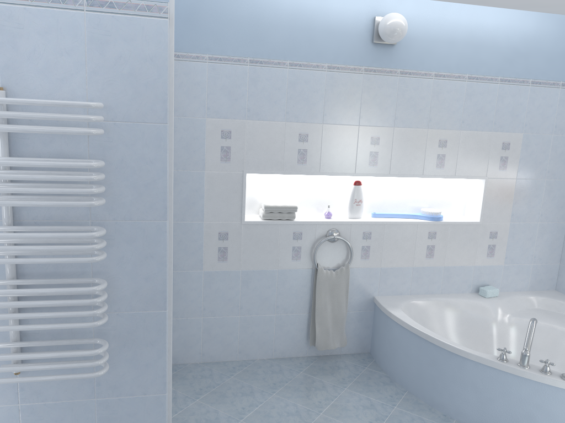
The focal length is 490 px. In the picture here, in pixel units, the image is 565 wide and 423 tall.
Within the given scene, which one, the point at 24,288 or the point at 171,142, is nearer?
the point at 24,288

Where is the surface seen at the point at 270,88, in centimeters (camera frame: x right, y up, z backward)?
(-8, 78, -310)

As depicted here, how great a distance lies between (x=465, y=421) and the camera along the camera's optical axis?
9.33 ft

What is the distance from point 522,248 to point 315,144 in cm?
185

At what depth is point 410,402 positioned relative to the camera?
9.97ft

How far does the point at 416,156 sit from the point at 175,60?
1725 millimetres

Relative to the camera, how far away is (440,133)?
11.2 feet

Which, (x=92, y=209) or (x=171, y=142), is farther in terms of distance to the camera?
(x=171, y=142)

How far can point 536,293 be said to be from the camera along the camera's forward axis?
12.5 feet

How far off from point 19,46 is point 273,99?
180 cm

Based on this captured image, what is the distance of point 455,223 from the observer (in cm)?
358

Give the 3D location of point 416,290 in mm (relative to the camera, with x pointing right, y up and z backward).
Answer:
(993, -587, -3630)

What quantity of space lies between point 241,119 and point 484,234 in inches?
78.9

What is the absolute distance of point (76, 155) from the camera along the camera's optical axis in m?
1.59

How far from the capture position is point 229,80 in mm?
3035

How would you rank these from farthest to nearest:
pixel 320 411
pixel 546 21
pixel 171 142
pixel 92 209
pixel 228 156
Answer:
pixel 546 21, pixel 228 156, pixel 320 411, pixel 171 142, pixel 92 209

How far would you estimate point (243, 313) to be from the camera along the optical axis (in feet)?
11.1

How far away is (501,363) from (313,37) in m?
2.21

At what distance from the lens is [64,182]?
1603 millimetres

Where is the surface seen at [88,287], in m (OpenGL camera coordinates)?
(-0.62, -0.24, -1.56)

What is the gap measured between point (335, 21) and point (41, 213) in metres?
2.23

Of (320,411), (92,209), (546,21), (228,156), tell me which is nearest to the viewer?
(92,209)

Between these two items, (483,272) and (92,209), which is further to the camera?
(483,272)
